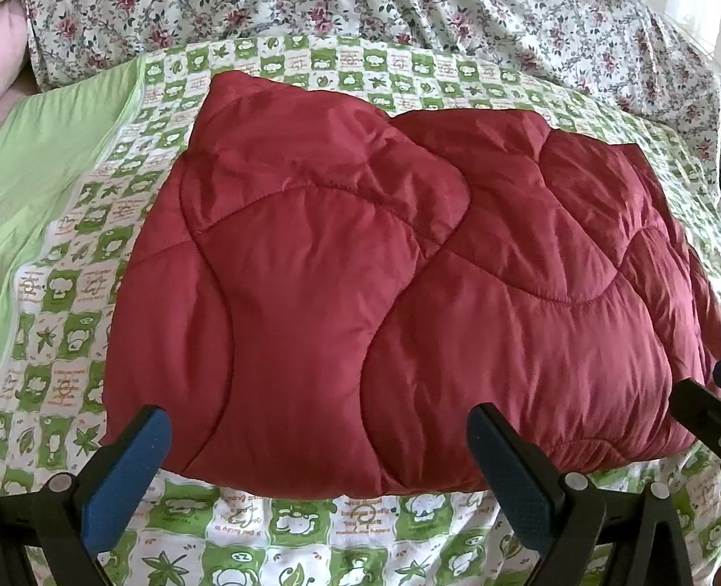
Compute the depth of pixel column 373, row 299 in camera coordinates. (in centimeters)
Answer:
17.0 cm.
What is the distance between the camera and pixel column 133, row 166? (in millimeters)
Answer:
345 mm.
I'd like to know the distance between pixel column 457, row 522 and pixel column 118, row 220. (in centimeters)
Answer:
40.2 cm.
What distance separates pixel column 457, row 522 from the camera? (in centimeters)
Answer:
19.7 cm.
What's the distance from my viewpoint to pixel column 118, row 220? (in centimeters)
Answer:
29.1 cm.
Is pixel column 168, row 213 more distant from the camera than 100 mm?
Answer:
Yes.
